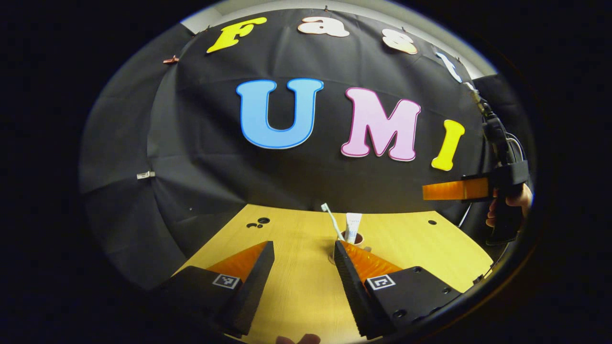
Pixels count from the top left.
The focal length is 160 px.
Query: How much larger is the depth of pixel 249,198 than that of pixel 391,173, in inches? No need to be exact.
Result: 5 inches.
Query: Next: pixel 271,278 or pixel 415,99, which is closer to the camera?
Result: Pixel 271,278.
Query: Compared with pixel 375,193, is pixel 265,97 farther from the camera?
Result: Nope.
